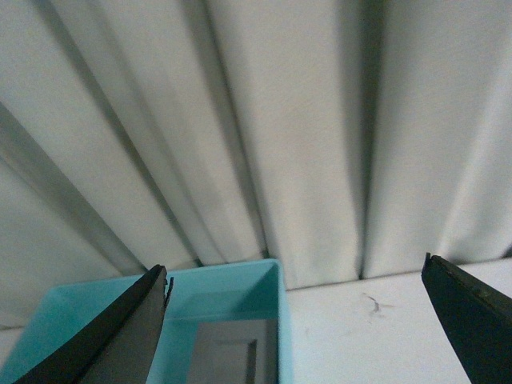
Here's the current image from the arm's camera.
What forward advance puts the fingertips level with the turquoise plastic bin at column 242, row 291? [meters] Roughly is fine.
0.20
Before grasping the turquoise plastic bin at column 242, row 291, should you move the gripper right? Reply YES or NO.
NO
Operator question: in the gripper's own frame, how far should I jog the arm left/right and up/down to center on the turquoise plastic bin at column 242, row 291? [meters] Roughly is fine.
left: 0.03, down: 0.22
